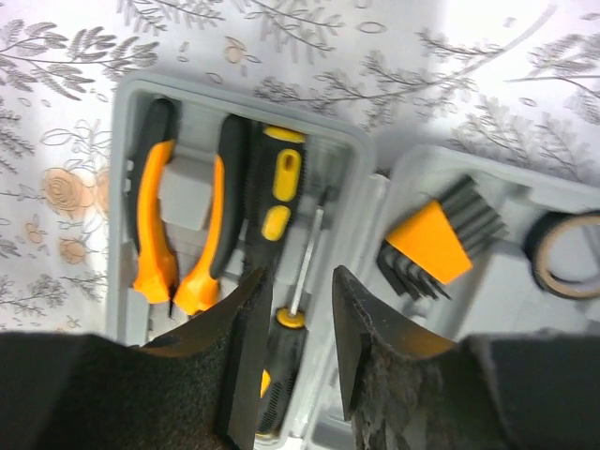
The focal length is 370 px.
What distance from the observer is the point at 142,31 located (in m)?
0.17

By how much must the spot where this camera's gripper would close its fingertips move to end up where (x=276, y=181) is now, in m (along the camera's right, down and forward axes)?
(-0.011, -0.039, 0.011)

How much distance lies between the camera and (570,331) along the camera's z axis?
17.9 centimetres

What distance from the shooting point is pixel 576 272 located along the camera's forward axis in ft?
0.55

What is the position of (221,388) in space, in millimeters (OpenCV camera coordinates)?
(-14, 28, 64)

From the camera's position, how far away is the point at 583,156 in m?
0.16

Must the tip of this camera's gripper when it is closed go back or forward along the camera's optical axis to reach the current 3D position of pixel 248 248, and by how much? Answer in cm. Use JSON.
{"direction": "forward", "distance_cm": 3.0}

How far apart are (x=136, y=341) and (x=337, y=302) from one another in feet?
0.48

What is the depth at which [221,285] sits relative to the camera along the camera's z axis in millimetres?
197

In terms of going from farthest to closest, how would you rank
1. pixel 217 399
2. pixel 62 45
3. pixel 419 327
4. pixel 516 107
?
1. pixel 62 45
2. pixel 516 107
3. pixel 419 327
4. pixel 217 399

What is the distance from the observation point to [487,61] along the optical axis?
155 mm

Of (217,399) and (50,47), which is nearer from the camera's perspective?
(217,399)

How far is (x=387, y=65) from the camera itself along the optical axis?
0.16 m

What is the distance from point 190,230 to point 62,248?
0.10 m

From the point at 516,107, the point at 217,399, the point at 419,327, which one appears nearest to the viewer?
the point at 217,399

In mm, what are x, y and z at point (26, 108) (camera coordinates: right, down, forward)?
(-152, -66, 199)

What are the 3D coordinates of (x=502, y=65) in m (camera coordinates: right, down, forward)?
(0.084, -0.070, 0.154)

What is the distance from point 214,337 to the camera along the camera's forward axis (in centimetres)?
7.8

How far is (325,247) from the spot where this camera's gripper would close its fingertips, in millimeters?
27

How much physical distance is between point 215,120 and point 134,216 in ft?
0.21

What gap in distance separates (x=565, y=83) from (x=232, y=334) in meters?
0.17

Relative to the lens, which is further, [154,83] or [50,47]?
[50,47]

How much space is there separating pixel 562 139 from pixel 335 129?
0.10m

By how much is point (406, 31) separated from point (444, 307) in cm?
13.0

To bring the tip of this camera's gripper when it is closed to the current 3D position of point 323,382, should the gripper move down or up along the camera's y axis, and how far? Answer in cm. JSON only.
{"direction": "down", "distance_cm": 6.5}

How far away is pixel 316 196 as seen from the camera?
0.18m
